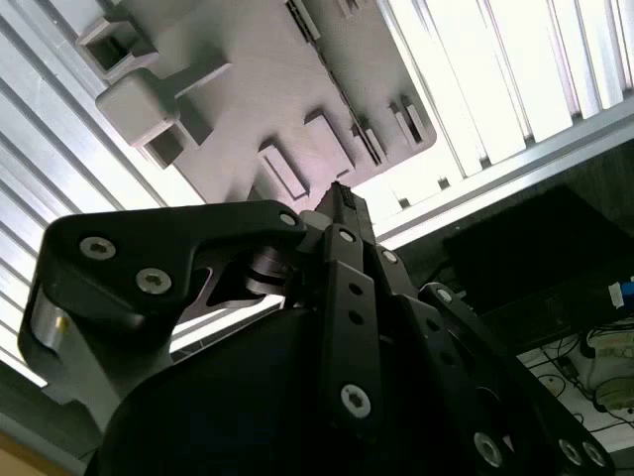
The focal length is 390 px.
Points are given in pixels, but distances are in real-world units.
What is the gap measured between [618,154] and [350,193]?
1.29m

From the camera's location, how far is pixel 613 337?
1412 mm

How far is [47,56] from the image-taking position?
309mm

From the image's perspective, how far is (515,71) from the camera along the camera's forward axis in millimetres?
307

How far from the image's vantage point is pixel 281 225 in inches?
4.42

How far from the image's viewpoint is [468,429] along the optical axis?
0.07 m

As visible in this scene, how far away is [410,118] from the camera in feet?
1.01

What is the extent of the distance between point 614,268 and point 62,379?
1.17 metres

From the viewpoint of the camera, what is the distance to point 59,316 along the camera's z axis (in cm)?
7.7

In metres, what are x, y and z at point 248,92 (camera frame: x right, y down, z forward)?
(-0.054, -0.114, 0.314)

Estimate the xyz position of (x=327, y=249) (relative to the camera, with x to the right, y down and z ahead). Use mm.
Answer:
(3, 4, 115)

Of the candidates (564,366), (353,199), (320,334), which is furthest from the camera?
(564,366)

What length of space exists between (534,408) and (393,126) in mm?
272

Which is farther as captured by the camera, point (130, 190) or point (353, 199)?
point (130, 190)

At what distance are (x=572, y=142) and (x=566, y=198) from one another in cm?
97.4

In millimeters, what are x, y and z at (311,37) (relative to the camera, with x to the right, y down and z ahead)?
(-3, -138, 273)

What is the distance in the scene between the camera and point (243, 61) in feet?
0.99

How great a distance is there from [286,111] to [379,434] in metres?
0.29

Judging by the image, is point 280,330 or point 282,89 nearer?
point 280,330

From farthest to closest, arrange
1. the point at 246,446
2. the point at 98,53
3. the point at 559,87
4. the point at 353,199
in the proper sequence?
the point at 559,87, the point at 98,53, the point at 353,199, the point at 246,446

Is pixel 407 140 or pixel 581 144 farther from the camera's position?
pixel 581 144

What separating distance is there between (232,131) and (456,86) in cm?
18.7

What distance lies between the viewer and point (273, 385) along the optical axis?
7.2 centimetres
